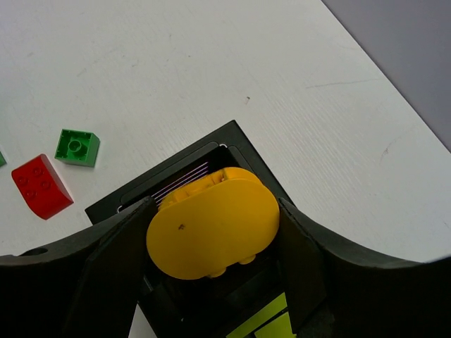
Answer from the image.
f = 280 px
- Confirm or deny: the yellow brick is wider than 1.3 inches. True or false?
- true
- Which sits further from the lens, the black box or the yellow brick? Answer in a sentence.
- Between the yellow brick and the black box, the greater distance from the camera belongs to the black box.
